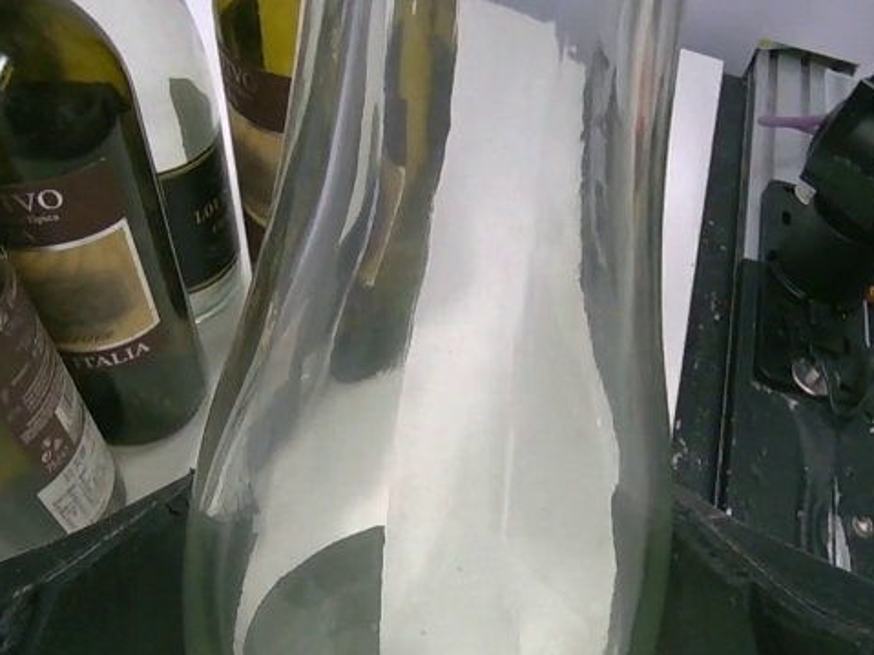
### Of the label at (61, 228) and the wine bottle at (154, 37), which is nearer to your fingertips? Answer in a sentence.
If you compare the label at (61, 228) and the wine bottle at (154, 37), the one nearest the gripper jaws is the label.

